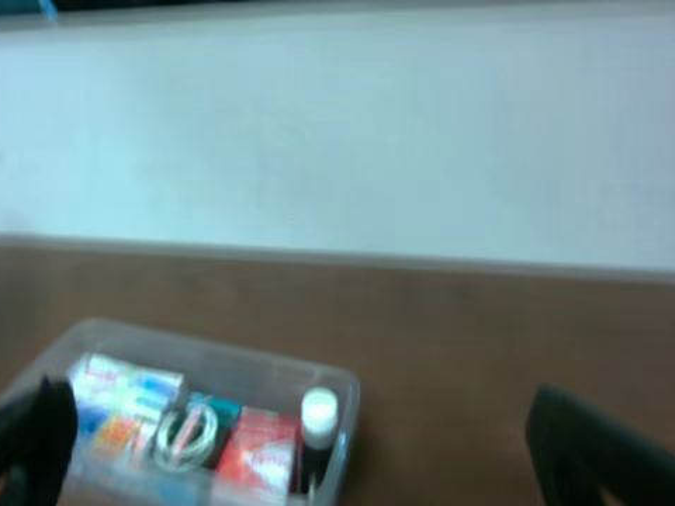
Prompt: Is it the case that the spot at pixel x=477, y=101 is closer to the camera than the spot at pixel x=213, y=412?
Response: no

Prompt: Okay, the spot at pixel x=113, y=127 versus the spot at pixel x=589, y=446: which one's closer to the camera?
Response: spot at pixel x=589, y=446

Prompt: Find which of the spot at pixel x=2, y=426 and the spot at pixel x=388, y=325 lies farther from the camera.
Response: spot at pixel x=388, y=325

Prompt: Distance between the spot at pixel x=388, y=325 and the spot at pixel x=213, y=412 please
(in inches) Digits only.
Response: 10.6

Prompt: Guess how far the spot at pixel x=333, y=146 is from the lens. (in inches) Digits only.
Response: 25.7

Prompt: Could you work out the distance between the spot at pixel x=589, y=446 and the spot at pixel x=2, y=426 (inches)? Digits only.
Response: 3.8

